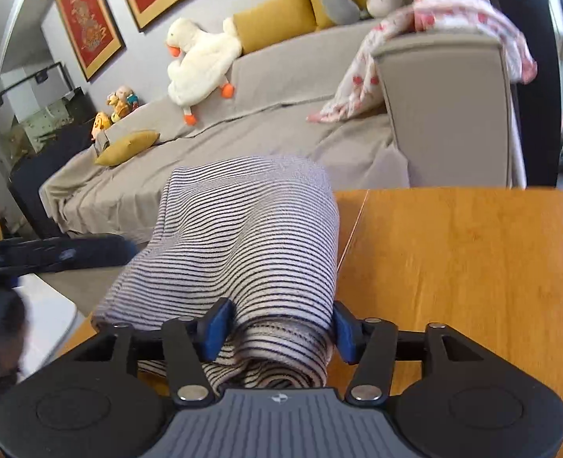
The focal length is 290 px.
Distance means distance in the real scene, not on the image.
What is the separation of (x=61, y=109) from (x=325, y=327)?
3023 mm

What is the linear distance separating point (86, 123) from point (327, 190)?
2661 millimetres

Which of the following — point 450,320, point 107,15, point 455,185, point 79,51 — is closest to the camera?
point 450,320

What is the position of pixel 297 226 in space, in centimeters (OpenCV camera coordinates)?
(0.8, -0.1, 15.1)

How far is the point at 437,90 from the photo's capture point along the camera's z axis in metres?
0.40

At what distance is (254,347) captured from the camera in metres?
0.11

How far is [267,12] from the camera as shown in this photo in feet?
3.50

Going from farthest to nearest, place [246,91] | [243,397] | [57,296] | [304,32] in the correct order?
[246,91] > [304,32] > [57,296] > [243,397]

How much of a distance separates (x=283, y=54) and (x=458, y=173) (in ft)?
2.95

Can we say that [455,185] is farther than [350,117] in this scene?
No

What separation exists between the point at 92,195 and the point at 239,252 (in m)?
1.54

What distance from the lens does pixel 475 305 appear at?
0.483 ft

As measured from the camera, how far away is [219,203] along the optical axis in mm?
208

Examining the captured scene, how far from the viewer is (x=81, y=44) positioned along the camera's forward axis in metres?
1.65

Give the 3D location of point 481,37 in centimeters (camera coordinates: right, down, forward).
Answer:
(32.7, -31.5, 31.8)

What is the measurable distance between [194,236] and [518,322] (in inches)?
8.46

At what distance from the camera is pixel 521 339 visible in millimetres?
115

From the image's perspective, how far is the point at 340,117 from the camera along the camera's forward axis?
2.272 ft

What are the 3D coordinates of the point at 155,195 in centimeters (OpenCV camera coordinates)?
(-42.6, -11.5, 92.6)

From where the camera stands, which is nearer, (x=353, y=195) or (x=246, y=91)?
(x=353, y=195)

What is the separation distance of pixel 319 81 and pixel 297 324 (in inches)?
43.96

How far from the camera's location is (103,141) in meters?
1.90

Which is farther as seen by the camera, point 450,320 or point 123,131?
point 123,131
